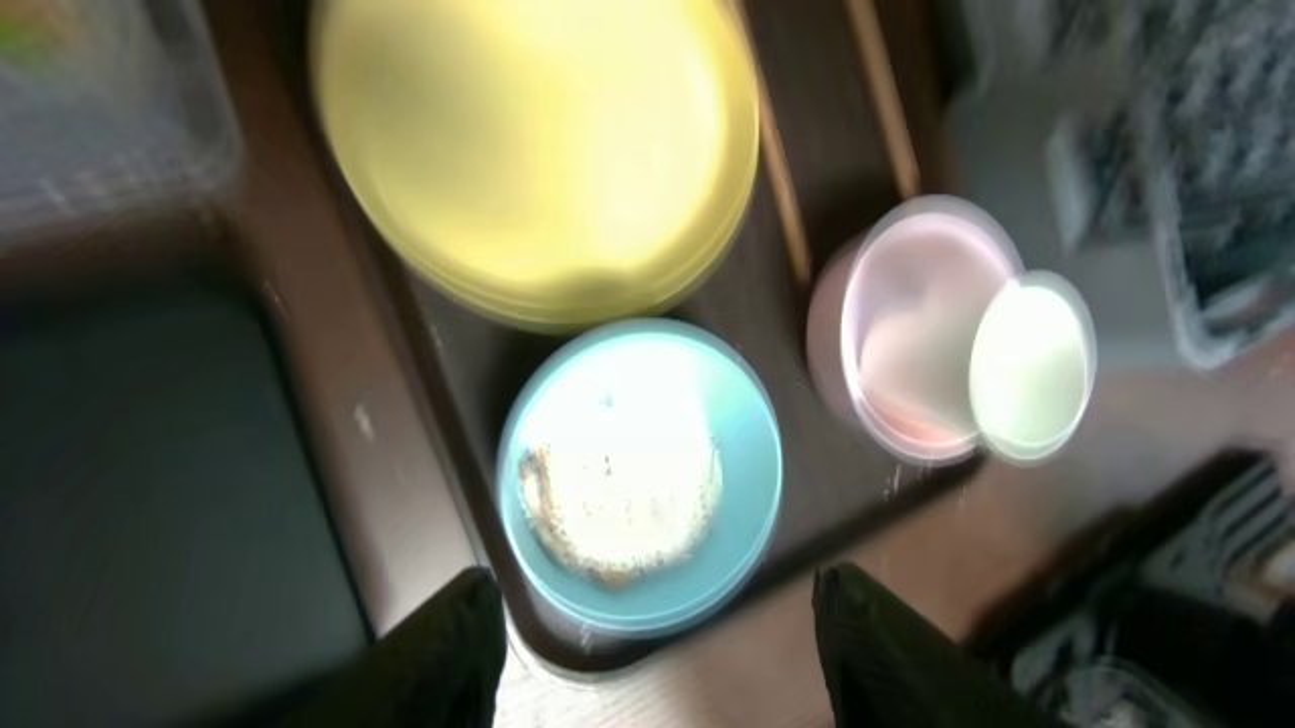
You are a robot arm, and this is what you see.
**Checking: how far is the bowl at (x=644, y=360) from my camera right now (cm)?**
It's 29.1 cm away.

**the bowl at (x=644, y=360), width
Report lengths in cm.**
The bowl at (x=644, y=360): about 12.3 cm.

